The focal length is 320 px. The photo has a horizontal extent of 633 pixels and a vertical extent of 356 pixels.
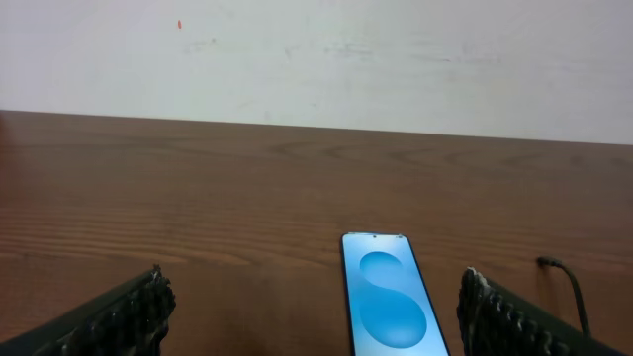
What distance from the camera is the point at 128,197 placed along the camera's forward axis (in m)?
0.40

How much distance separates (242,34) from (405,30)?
0.889 ft

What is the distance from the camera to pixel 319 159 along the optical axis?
0.51 m

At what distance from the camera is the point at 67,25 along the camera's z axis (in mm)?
519

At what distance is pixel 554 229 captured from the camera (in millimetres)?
400

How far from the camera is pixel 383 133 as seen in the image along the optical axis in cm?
61.6

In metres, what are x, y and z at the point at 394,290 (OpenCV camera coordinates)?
(0.069, 0.103, 0.295)

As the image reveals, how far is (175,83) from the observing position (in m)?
0.57

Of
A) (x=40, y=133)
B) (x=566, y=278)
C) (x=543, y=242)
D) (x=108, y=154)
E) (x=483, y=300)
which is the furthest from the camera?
(x=40, y=133)

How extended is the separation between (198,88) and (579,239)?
613mm

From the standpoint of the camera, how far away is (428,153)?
558mm

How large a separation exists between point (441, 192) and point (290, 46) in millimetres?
342

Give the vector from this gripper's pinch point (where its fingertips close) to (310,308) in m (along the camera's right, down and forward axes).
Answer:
(-0.007, 0.080, 0.186)

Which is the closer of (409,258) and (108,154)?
(409,258)

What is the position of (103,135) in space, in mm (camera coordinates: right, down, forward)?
(-360, -70, 531)

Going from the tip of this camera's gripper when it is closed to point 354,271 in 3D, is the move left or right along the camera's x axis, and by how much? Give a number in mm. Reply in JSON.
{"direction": "right", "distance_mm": 35}

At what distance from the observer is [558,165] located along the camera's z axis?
56.0 cm

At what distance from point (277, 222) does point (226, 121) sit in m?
0.31

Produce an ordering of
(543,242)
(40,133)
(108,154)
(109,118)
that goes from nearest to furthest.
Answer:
1. (543,242)
2. (108,154)
3. (40,133)
4. (109,118)

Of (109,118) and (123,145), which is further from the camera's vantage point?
(109,118)

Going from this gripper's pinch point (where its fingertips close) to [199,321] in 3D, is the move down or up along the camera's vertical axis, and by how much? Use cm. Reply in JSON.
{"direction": "down", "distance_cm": 8.4}

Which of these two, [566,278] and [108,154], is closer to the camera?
[566,278]

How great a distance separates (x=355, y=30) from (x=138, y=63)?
1.234ft

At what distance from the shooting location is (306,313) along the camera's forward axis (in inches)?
10.87

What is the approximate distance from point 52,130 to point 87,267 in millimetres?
367

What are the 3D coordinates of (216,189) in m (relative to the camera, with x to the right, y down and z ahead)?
(-0.136, 0.015, 0.424)

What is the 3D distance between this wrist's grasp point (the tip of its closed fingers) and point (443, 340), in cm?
21.4
